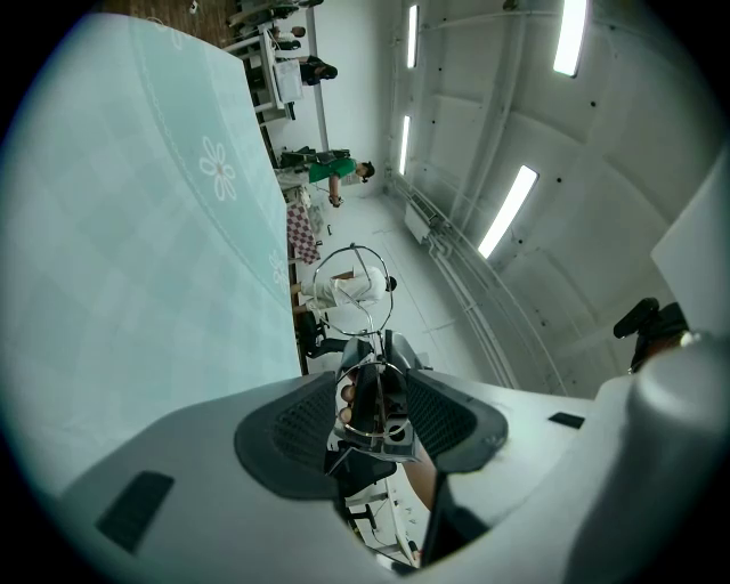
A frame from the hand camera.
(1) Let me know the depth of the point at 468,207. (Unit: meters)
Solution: 2.70
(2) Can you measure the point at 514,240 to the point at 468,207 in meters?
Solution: 1.02
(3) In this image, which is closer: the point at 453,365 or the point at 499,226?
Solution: point at 499,226
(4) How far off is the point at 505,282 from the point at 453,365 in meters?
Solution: 1.71
